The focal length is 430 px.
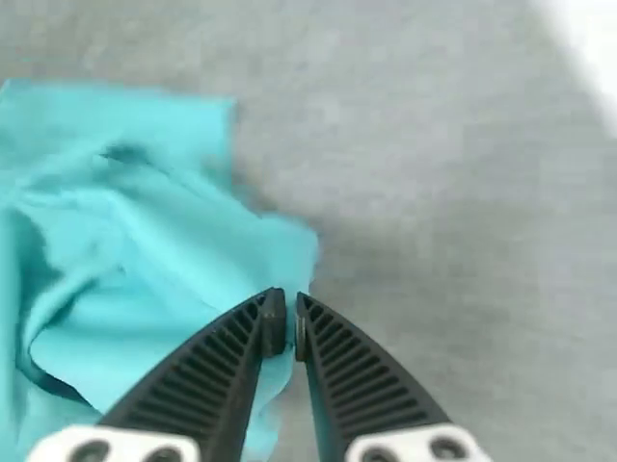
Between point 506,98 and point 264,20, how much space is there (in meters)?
0.15

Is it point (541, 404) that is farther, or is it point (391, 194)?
point (541, 404)

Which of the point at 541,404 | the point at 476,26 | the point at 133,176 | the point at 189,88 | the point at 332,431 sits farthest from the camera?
the point at 541,404

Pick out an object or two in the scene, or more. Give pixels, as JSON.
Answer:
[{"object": "teal shirt", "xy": [124, 249]}]

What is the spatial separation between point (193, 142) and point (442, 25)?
0.523 feet

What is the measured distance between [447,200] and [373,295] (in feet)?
0.24

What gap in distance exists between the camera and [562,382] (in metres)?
0.30

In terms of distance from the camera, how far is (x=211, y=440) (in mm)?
79

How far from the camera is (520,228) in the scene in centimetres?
28.0

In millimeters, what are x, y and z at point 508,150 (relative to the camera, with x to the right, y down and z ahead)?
(119, -51, 273)

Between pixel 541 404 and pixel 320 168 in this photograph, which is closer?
pixel 320 168

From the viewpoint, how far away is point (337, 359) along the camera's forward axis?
0.10m

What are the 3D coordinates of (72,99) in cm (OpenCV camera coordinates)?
(-11.7, -6.3, 20.8)

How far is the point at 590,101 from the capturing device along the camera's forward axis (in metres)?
0.28

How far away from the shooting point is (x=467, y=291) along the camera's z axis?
0.28 meters

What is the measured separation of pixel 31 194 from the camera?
189 mm

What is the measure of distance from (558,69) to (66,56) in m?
0.28

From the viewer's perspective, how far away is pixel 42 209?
0.19 metres
